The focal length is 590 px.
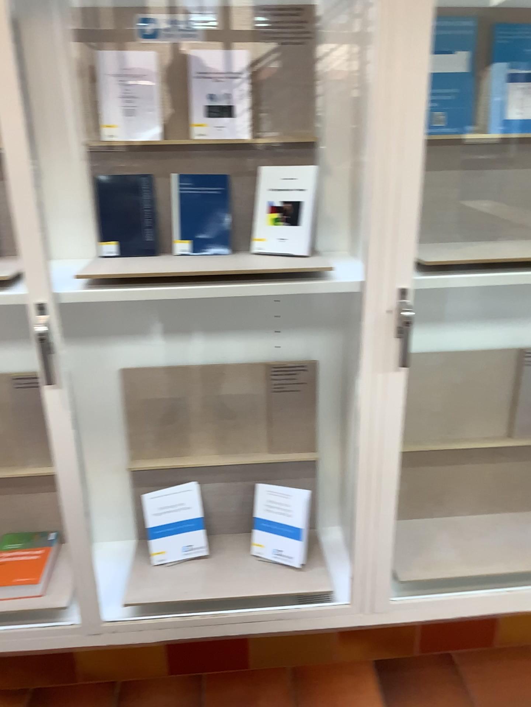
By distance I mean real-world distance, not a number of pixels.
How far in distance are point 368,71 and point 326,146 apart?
272mm

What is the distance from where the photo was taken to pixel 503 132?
1.60 meters

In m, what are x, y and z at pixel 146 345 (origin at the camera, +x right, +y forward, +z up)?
(-0.35, 1.77, 0.00)

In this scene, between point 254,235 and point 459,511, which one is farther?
point 459,511

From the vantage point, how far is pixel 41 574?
1730 millimetres

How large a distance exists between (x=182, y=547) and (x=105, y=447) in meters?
0.40

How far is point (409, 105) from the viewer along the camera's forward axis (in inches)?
56.0

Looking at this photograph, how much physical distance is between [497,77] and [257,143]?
0.67 metres

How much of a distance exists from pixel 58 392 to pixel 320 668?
43.1 inches

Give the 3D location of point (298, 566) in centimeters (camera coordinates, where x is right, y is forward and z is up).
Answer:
(11, 182, -68)

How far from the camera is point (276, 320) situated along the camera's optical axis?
70.0 inches

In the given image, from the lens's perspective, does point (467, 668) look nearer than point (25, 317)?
No

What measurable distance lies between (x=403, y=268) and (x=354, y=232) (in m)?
0.16

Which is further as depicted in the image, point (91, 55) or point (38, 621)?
point (38, 621)

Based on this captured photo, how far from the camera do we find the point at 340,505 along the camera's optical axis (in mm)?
1712

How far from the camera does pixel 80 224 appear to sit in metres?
1.61

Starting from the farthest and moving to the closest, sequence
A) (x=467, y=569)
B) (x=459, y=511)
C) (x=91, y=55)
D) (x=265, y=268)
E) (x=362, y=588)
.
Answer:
(x=459, y=511), (x=467, y=569), (x=362, y=588), (x=91, y=55), (x=265, y=268)

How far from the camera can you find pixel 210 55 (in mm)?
1483

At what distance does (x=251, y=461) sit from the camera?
190 centimetres

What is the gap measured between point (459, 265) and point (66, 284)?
100 cm

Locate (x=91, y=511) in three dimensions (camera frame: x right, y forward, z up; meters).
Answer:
(-0.56, 1.90, -0.53)

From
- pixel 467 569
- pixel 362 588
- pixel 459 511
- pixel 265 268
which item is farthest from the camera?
pixel 459 511

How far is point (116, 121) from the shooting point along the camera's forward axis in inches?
59.6
